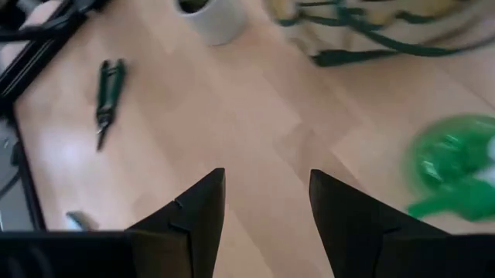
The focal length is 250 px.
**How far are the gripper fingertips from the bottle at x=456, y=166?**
It's 22.2 cm.

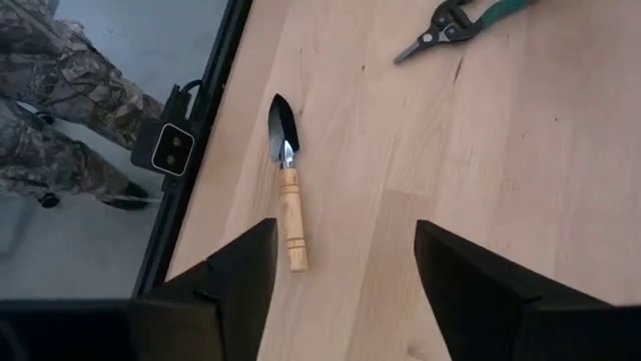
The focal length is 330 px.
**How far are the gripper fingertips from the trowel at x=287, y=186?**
It's 18.9 cm.

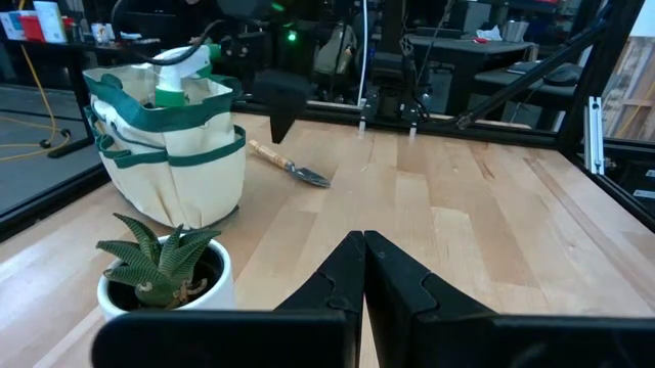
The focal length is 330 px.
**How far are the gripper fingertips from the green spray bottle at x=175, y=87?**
It's 26.5 cm.

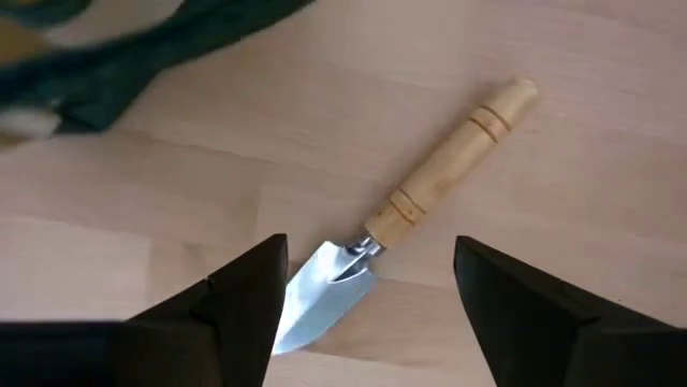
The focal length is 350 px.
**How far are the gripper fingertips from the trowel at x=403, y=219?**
It's 5.5 cm.

